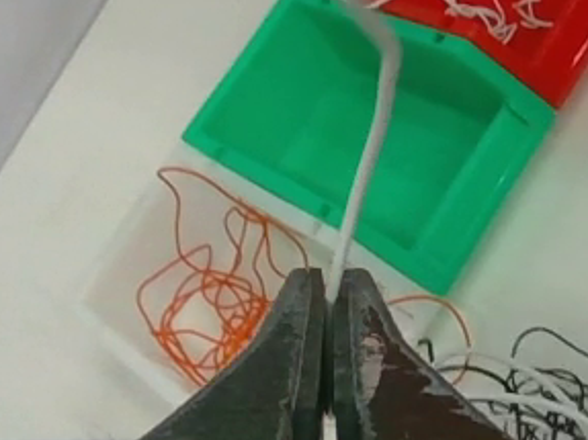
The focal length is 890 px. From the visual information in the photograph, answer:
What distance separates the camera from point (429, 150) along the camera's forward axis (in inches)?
21.03

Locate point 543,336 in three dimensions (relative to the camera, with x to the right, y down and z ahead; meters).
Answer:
(0.129, 0.060, 0.454)

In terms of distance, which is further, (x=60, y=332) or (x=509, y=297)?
(x=60, y=332)

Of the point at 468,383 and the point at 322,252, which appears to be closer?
the point at 468,383

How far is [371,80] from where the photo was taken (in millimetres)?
574

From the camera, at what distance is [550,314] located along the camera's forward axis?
0.457m

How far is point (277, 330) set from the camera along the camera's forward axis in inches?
4.47

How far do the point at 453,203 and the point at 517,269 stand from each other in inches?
2.10

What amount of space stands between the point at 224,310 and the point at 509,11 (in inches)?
10.03

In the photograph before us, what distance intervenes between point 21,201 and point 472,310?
1.292 ft

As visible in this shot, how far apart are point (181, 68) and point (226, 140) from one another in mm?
165

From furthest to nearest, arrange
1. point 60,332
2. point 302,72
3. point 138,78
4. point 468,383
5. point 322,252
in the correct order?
1. point 138,78
2. point 60,332
3. point 302,72
4. point 322,252
5. point 468,383

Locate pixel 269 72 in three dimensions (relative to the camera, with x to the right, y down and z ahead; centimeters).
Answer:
(-1.5, -9.2, 54.7)

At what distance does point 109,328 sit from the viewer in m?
0.507

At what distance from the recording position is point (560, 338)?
0.447 metres

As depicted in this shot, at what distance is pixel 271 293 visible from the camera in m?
0.536

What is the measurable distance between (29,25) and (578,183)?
1.619 ft

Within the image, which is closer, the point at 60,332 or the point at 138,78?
the point at 60,332

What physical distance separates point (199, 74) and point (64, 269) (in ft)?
0.572

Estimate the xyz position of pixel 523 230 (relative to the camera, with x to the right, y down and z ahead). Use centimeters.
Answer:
(12.7, 0.5, 48.3)

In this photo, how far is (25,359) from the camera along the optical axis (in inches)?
25.02

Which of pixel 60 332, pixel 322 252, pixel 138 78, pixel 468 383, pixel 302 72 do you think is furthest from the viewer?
pixel 138 78

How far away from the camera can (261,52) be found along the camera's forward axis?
1.760 ft
